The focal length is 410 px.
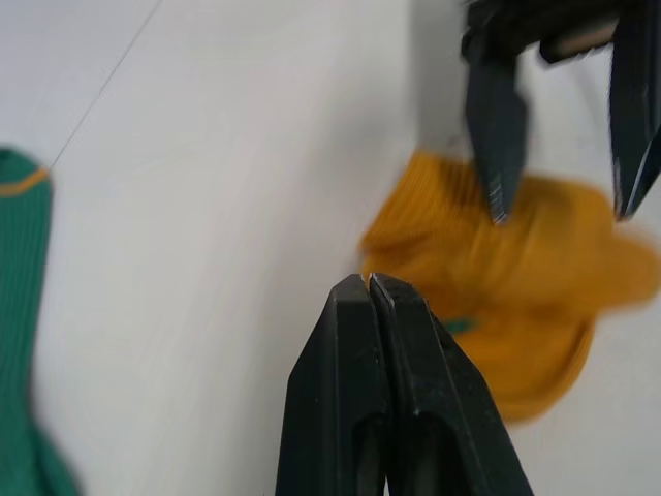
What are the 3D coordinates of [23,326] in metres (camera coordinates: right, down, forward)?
(-0.154, 0.040, 0.201)

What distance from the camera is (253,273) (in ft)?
0.657

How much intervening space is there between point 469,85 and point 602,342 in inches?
4.41

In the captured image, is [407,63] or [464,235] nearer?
[464,235]

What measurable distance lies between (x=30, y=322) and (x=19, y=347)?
0.013 meters

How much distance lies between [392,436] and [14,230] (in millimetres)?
258

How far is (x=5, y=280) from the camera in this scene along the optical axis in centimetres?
21.5

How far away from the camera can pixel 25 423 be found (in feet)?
0.564

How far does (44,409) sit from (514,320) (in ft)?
0.669

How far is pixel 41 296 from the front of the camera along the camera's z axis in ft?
0.707

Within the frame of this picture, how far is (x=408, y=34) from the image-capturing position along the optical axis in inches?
11.21

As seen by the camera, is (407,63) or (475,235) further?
(407,63)

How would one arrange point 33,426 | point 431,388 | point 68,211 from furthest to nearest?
1. point 68,211
2. point 33,426
3. point 431,388

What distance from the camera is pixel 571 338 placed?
14.5 centimetres

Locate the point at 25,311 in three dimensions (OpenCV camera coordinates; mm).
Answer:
(-156, 33, 205)

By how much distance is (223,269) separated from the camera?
0.204 meters

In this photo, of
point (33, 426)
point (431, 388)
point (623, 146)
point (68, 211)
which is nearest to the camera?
point (431, 388)

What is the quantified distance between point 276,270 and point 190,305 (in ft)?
0.147

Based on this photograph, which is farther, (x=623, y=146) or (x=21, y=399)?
(x=21, y=399)

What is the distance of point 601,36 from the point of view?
0.434 feet

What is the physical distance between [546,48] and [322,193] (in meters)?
0.119

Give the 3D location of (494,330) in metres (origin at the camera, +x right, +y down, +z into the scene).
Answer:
(0.058, 0.030, 0.143)

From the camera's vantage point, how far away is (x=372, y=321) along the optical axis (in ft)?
0.234
